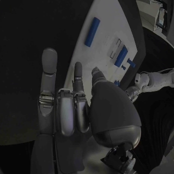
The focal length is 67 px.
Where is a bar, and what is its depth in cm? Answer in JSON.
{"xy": [93, 32], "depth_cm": 11.9}
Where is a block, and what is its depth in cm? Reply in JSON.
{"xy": [122, 55], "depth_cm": 20.7}
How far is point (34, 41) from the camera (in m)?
0.084
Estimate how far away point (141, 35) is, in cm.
27.7
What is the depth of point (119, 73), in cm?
32.6
